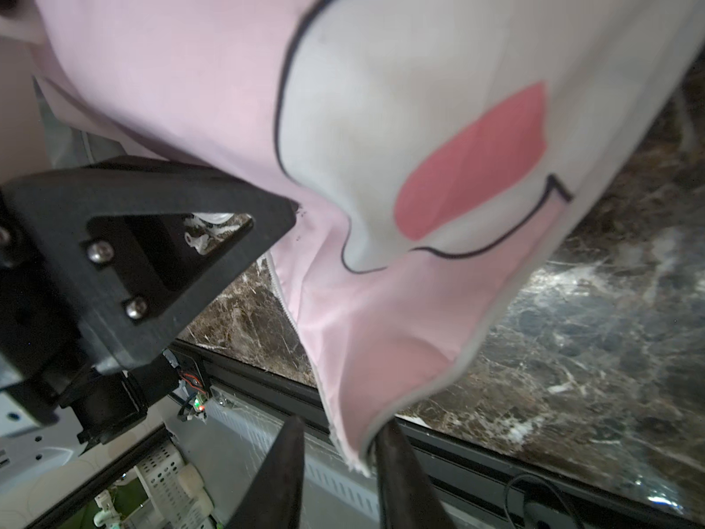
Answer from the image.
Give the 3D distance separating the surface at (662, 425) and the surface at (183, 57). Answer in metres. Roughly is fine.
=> A straight line from the surface at (662, 425) to the surface at (183, 57) would be 0.21 metres long.
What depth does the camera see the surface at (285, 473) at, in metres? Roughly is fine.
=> Seen from the camera, the surface at (285, 473) lies at a depth of 0.07 metres.
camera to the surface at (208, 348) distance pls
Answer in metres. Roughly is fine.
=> The image puts the surface at (208, 348) at a depth of 0.40 metres.
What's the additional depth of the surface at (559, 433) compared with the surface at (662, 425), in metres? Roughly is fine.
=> The extra depth of the surface at (559, 433) over the surface at (662, 425) is 0.03 metres.
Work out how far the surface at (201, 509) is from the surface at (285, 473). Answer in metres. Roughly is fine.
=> A string stretched from the surface at (201, 509) to the surface at (285, 473) would measure 0.84 metres.
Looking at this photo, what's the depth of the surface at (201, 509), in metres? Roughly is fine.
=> The z-distance from the camera to the surface at (201, 509) is 0.67 metres.
